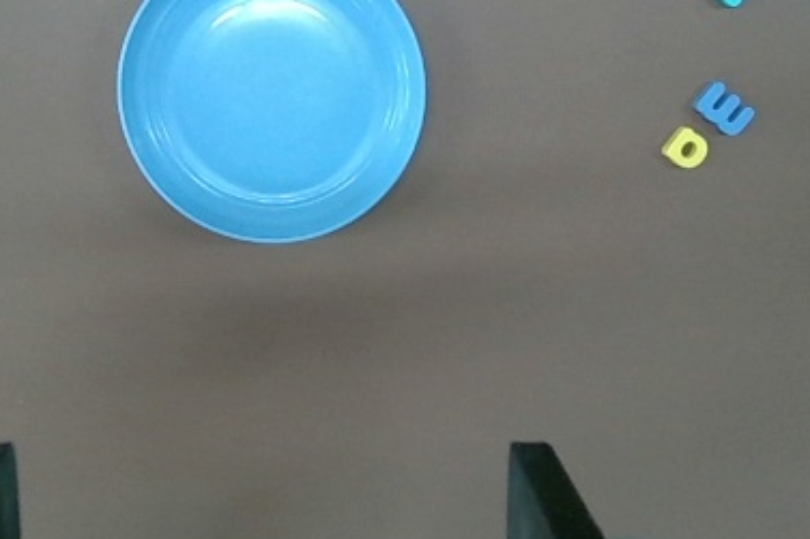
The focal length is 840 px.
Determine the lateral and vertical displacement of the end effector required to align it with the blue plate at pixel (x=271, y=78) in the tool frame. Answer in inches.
0.8 inches to the left, 2.9 inches up
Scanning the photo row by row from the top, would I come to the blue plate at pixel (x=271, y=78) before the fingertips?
yes
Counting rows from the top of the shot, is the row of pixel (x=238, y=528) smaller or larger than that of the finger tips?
larger
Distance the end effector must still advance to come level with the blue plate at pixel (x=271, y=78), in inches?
approx. 15.5 inches
